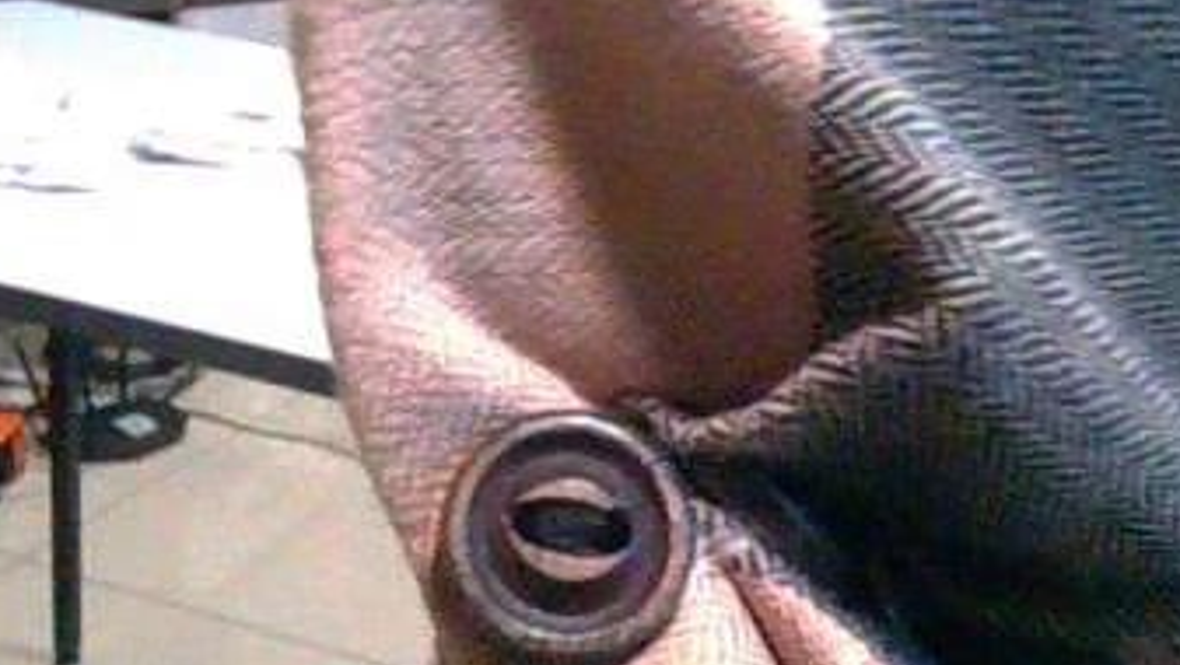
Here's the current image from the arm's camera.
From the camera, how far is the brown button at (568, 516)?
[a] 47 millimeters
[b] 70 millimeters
b
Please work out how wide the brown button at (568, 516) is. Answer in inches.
0.5 inches.
